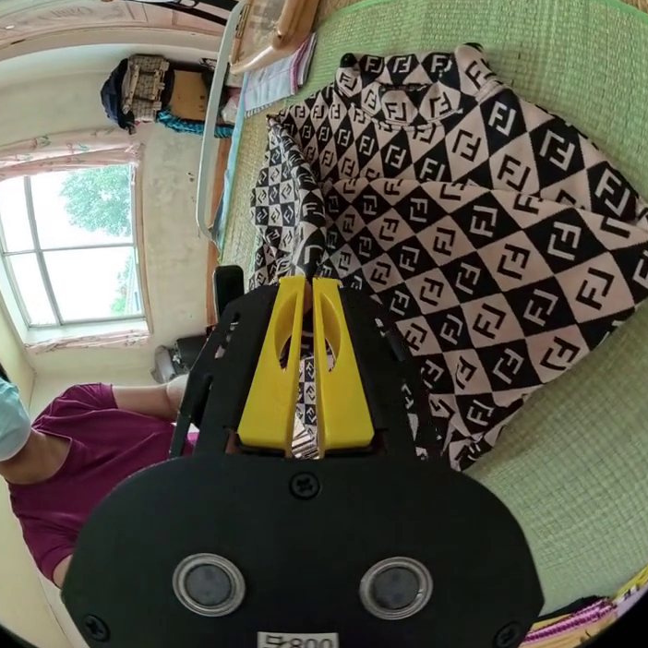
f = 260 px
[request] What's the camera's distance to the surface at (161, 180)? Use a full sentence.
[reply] The camera is separated from the surface at (161, 180) by 203 centimeters.
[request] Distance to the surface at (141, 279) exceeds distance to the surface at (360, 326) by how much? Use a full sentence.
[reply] The surface at (141, 279) sits deeper in the scene than the surface at (360, 326), by 260 centimeters.
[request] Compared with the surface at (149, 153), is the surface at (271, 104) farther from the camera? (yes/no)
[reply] no
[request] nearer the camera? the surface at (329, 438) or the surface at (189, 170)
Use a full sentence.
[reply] Looking at the surface at (329, 438) and the surface at (189, 170), the camera sits closer to the surface at (329, 438).
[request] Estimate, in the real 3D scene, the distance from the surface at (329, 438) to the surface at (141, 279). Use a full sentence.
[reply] In the real scene, the surface at (329, 438) and the surface at (141, 279) are separated by 350 centimeters, point to point.
